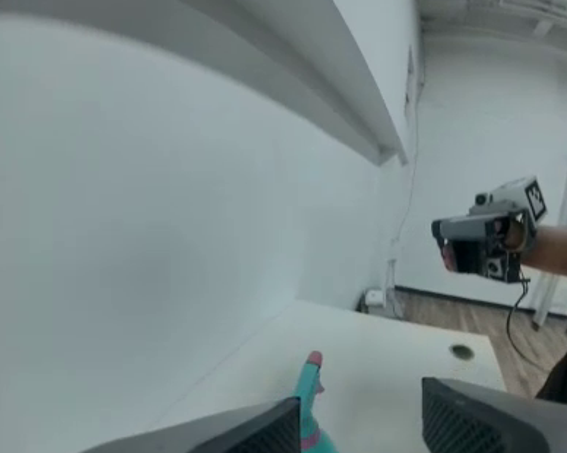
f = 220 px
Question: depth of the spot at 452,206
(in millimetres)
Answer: Depth: 1788 millimetres.

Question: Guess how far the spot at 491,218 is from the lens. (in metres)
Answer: Close to 0.188 metres.

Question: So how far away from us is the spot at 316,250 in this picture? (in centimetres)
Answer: 79.4 centimetres, roughly.

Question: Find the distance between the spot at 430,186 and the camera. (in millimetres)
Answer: Roughly 1899 millimetres from the viewpoint.

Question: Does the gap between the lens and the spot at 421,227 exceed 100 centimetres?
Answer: Yes.

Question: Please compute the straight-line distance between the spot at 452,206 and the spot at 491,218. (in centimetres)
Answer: Approximately 213.1 centimetres.

